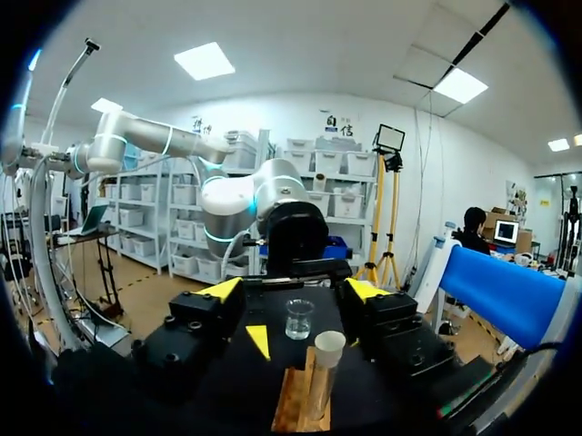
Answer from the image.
1. Compare the depth of the spot at pixel x=358, y=369 and the spot at pixel x=155, y=103. Which is farther? Tell me briefly.
The spot at pixel x=155, y=103.
2. Which is the closer of the two, the spot at pixel x=414, y=210 or the spot at pixel x=152, y=309? Answer in a sentence.
The spot at pixel x=152, y=309 is in front.
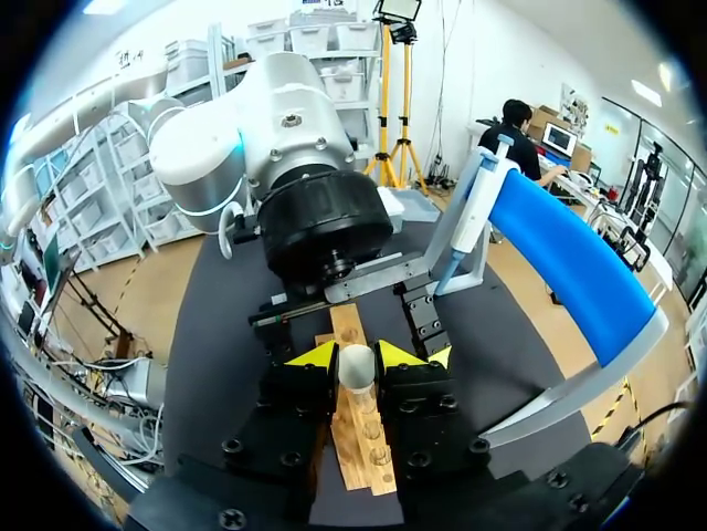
3. Compare the depth of the spot at pixel x=471, y=372 and the pipette at x=472, y=216. Which is farther? Tell me briefly.
The spot at pixel x=471, y=372.
4. Which is the closer of the two, the spot at pixel x=386, y=175 or the spot at pixel x=194, y=221? Answer in a sentence.
The spot at pixel x=194, y=221 is in front.
